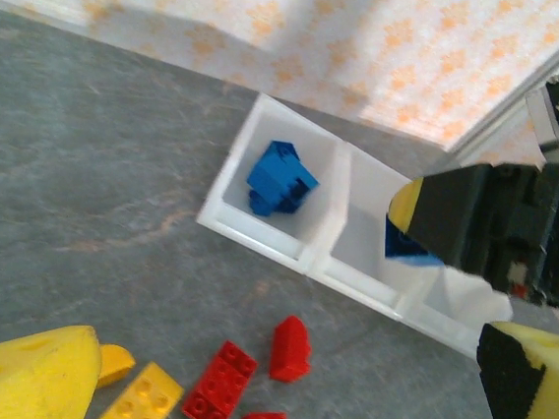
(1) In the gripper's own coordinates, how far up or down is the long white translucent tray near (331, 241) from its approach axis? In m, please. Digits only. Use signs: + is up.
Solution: -0.134
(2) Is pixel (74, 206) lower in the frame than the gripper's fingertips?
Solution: no
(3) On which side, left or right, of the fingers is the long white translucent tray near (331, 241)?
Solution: right
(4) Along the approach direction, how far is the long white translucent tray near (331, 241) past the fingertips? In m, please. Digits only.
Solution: 0.263
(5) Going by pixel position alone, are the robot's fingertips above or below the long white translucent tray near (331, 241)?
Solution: below
